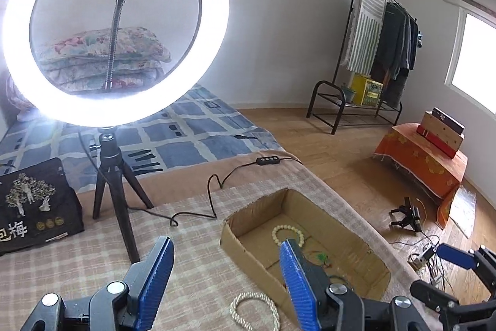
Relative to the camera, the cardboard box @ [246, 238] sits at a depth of 403 mm.
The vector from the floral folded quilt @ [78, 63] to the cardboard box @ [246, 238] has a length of 900 mm.
